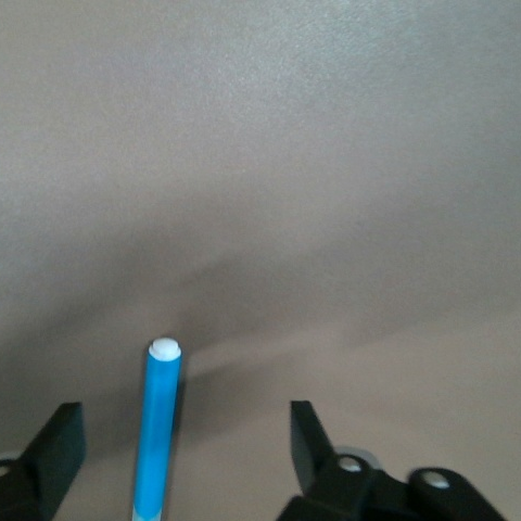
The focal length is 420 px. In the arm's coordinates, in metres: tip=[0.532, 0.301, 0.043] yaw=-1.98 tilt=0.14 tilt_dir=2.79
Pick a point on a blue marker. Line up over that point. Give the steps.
Blue marker: at (157, 428)
Spot straight below the gripper: (190, 356)
Offset right in the picture ≈ -0.017 m
Offset up in the picture ≈ -0.032 m
Picture right, in the arm's axes = (cos(yaw), sin(yaw)) = (cos(-1.98), sin(-1.98)) = (-0.398, -0.917)
Picture up, in the arm's axes = (-sin(yaw), cos(yaw)) = (0.917, -0.398)
Move = offset right × picture right + offset up × picture up = -0.017 × (-0.398, -0.917) + (-0.032) × (0.917, -0.398) = (-0.023, 0.028) m
Target = tip + move = (0.532, 0.301) + (-0.023, 0.028) = (0.509, 0.329) m
Distance to move = √((-0.023)² + 0.028²) = 0.036 m
Already lined up (within 0.02 m)? 0.036 ≥ 0.02, so no
